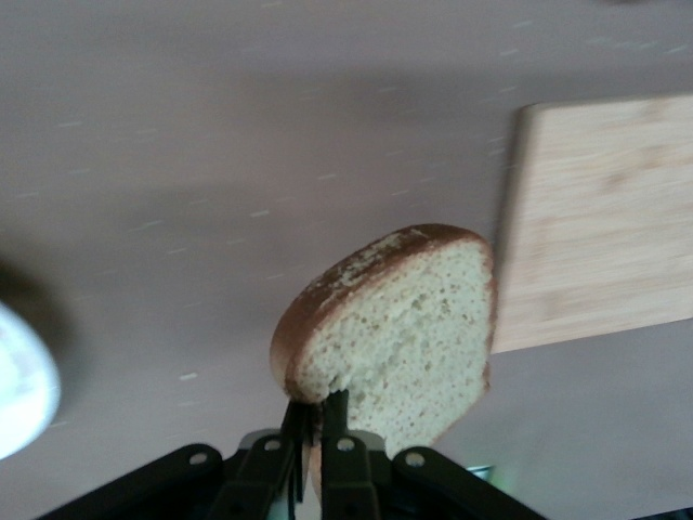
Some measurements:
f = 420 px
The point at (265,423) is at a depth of 42.9 cm.
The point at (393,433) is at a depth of 18.9 cm.
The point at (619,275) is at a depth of 39.2 cm.
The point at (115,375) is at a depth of 36.0 cm.
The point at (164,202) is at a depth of 28.7 cm.
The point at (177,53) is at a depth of 24.2 cm.
